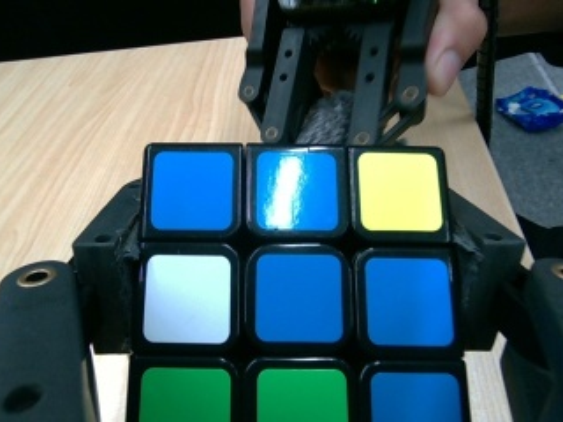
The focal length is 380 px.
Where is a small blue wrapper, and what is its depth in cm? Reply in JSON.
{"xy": [539, 106], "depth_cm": 132.9}
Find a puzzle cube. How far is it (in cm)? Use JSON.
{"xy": [291, 285], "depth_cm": 7.4}
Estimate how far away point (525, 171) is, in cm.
120.8
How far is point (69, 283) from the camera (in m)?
0.07
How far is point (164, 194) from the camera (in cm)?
8.0
